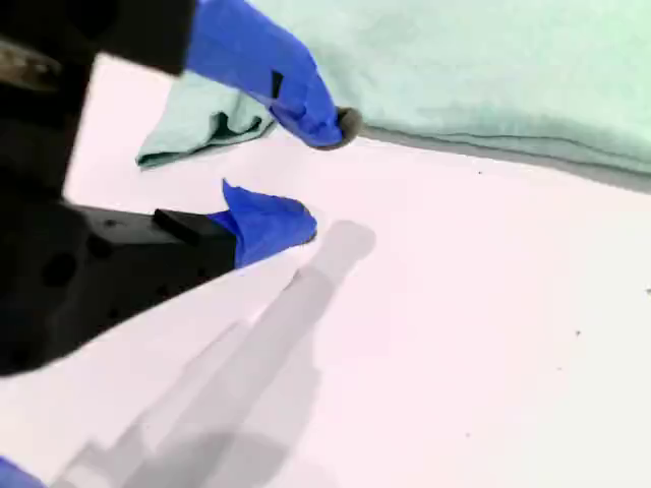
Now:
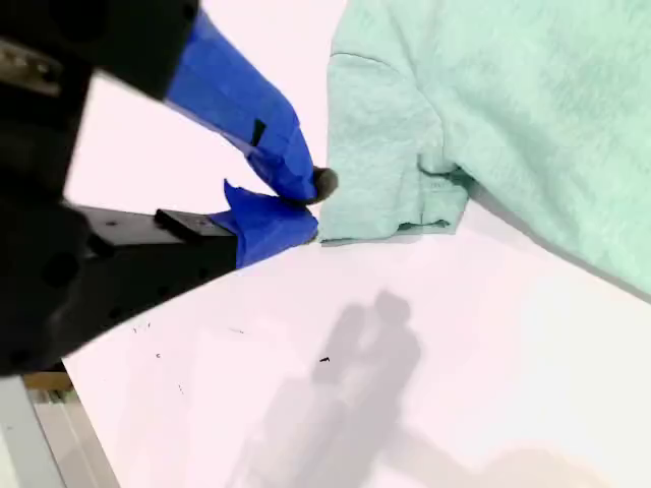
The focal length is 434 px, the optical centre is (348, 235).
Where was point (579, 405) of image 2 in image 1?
[367, 238]
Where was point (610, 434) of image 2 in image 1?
[388, 251]
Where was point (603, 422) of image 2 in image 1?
[383, 244]
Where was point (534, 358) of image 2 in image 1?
[337, 216]
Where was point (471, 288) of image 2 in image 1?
[294, 181]
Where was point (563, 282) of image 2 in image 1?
[363, 164]
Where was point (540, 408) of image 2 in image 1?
[338, 248]
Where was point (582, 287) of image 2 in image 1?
[376, 164]
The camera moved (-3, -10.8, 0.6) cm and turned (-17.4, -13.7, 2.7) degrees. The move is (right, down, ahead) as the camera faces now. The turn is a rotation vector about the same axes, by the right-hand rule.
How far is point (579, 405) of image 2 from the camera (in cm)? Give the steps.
Match in image 1: (367, 238)
Lens distortion: too large to triangulate
Depth by eye ≈ 14.3 cm
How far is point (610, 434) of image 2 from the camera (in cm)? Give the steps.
Match in image 1: (388, 251)
Lens distortion: too large to triangulate
Depth by eye ≈ 13.6 cm
